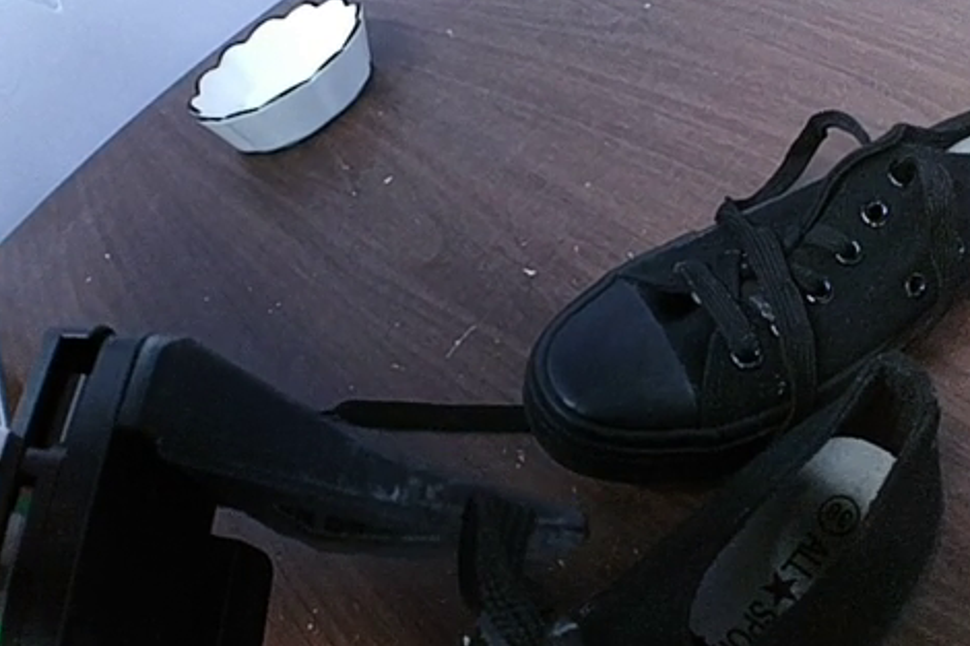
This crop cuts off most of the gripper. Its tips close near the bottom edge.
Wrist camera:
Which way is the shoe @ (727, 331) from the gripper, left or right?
right
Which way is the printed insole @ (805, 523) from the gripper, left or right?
right
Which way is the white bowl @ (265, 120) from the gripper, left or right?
left
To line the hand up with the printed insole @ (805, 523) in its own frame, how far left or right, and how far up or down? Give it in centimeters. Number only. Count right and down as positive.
(8.3, 5.7)
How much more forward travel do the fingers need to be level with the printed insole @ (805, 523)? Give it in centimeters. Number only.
7.7
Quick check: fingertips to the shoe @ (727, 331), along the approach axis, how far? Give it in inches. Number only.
4.7
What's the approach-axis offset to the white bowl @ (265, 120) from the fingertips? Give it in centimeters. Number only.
36.4
